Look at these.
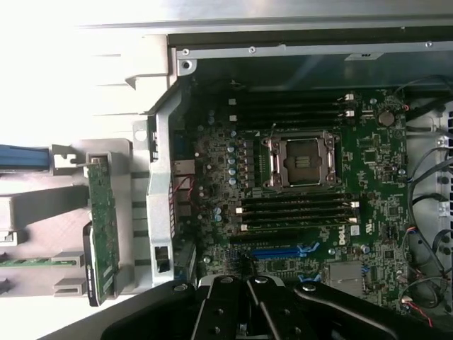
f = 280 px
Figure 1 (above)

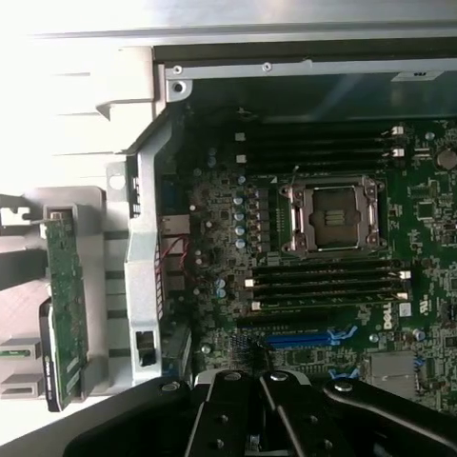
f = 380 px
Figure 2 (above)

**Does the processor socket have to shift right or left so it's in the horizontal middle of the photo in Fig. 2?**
left

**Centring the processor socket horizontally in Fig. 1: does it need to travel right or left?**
left

